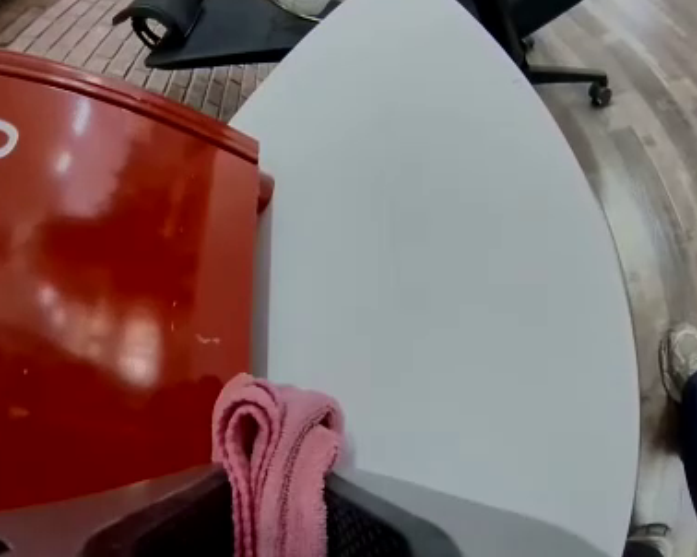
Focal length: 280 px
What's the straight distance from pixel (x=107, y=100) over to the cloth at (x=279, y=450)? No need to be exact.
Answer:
Around 0.19 m, point to point.
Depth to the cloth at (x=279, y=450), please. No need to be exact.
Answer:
Roughly 0.07 m.
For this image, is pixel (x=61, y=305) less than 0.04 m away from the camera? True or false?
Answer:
False
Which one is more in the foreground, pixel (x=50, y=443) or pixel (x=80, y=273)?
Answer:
Pretty sure it's pixel (x=50, y=443).
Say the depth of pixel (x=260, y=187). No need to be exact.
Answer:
0.19 m.
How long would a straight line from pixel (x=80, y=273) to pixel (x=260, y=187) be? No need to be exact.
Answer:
The distance is about 0.13 m.
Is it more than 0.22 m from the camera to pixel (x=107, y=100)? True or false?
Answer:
False
